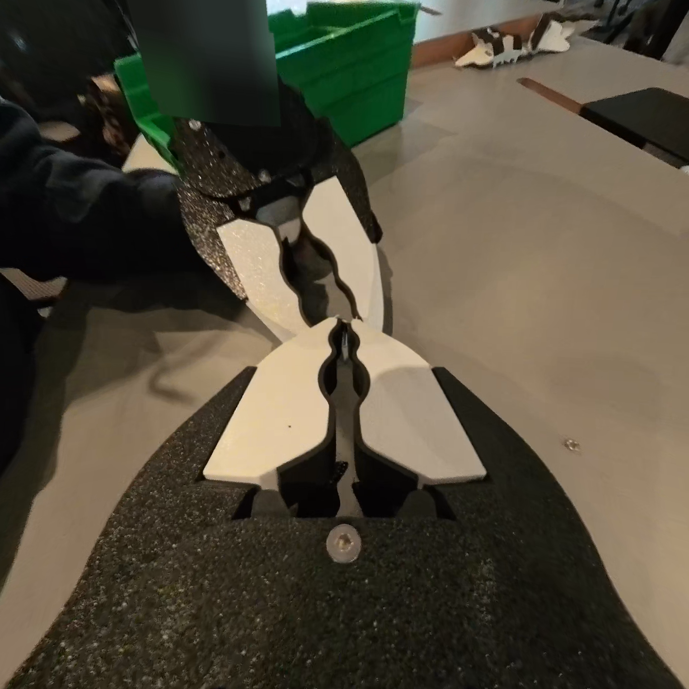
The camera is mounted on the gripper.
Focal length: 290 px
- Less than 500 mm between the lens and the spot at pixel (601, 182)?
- Yes.
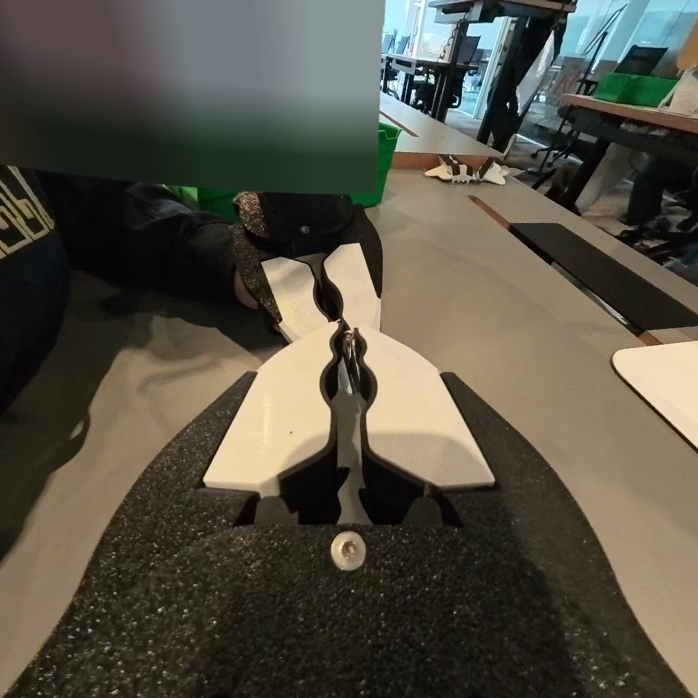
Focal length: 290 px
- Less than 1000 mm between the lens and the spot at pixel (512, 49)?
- No.
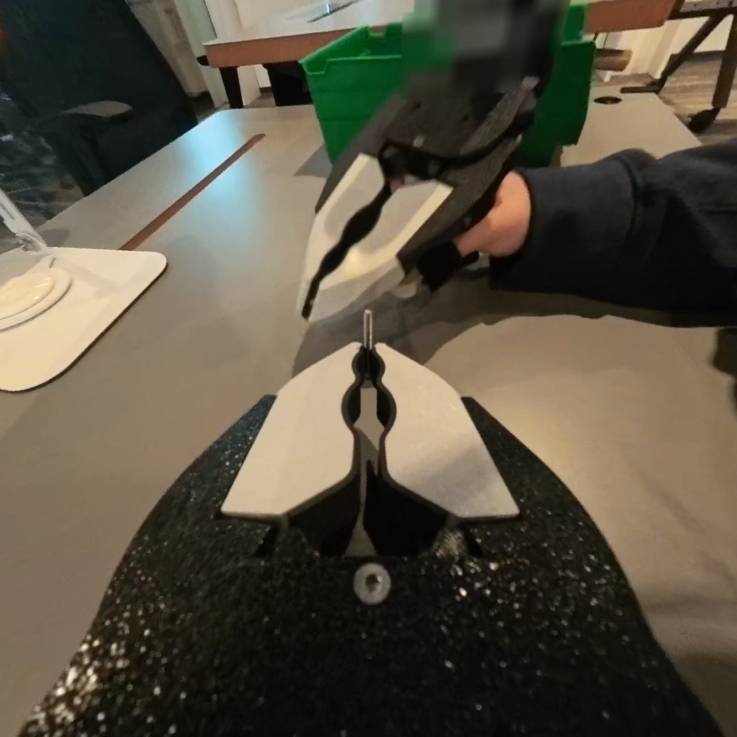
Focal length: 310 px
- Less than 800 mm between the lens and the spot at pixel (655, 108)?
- Yes.
